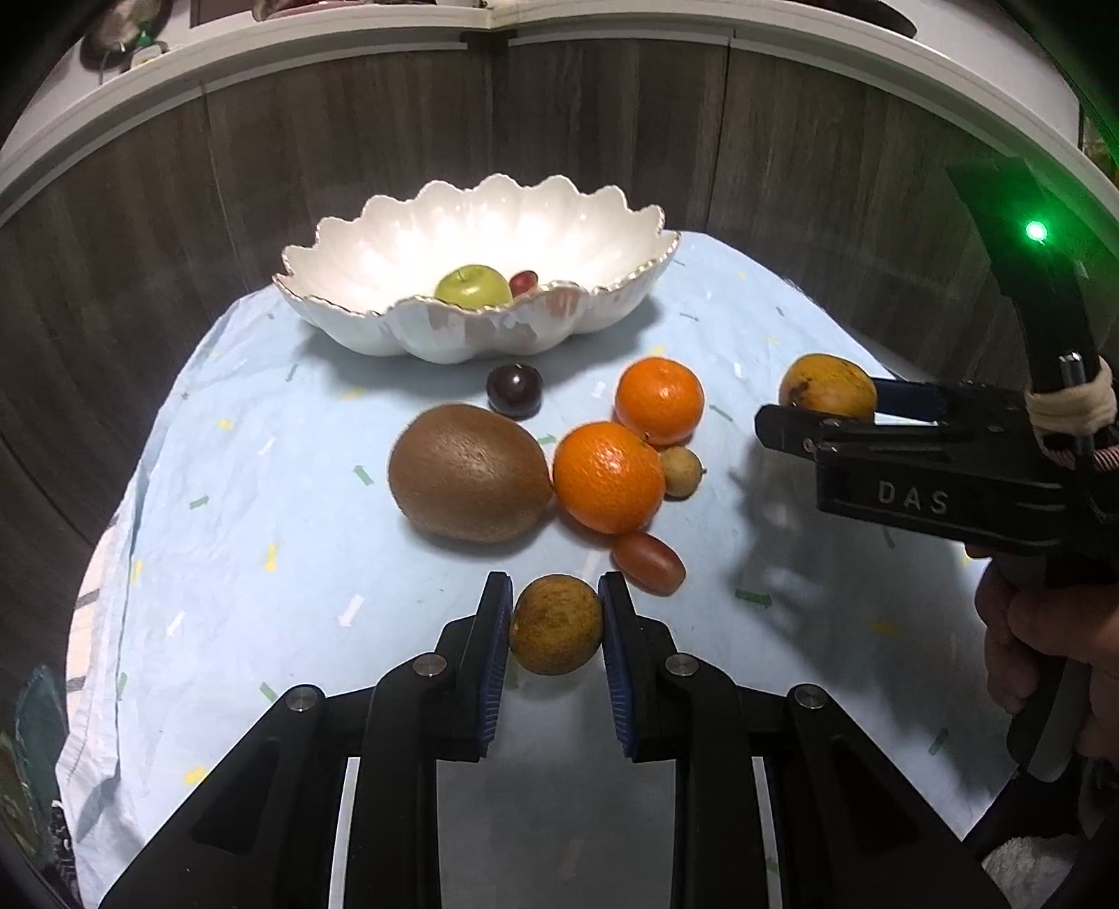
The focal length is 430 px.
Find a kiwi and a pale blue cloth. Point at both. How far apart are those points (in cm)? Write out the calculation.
Kiwi: pixel (468, 475), depth ≈ 14.1 cm
Pale blue cloth: pixel (266, 563), depth ≈ 15.7 cm
Offset in the image plane ≈ 10.7 cm
Depth offset = 15.7 - 14.1 = 1.6 cm
Total distance = √(offset in the image plane² + depth offset²) = √(10.7² + 1.6²) = 10.8 cm
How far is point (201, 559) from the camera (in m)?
0.153
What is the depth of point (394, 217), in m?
0.324
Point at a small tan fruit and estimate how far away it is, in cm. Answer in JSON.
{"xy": [557, 617], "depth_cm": 10.0}
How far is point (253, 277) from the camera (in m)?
0.397
